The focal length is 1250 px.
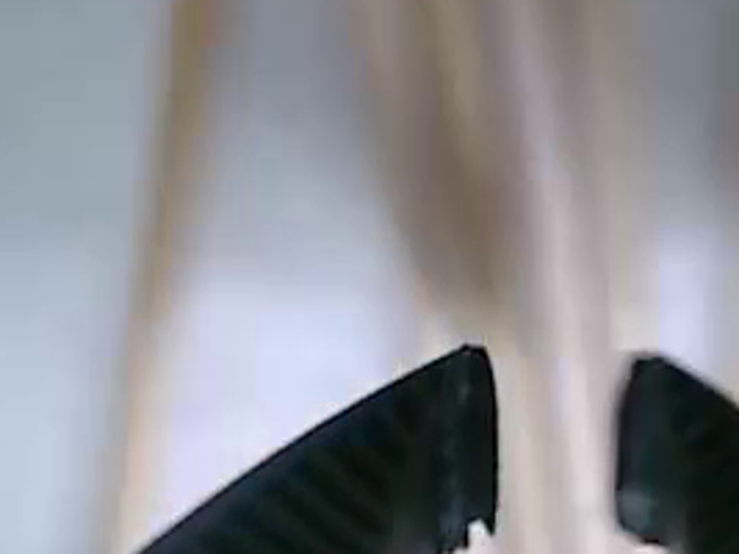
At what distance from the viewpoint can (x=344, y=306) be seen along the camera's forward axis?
5.79 inches

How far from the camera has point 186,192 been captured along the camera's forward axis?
15.4 centimetres

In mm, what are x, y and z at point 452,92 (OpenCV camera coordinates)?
(9, -20, 137)

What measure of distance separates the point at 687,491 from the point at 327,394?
0.052m

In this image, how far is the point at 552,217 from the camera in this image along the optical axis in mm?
140

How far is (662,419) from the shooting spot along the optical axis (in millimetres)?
121

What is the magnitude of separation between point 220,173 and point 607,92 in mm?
48

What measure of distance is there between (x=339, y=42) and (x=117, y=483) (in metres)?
0.064

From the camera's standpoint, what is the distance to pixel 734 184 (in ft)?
0.457

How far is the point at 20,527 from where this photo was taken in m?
0.168

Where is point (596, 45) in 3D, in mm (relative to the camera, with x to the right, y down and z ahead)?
(25, -25, 135)

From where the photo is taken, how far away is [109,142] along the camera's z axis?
15.1 centimetres

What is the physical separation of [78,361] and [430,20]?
0.203 ft

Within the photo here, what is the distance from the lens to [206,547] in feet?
0.353

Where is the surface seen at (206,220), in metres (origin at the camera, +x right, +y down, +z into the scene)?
(-0.020, -0.007, 0.156)

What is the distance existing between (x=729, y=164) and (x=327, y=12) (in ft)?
0.160

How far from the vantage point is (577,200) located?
0.139m

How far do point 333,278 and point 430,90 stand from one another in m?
0.025
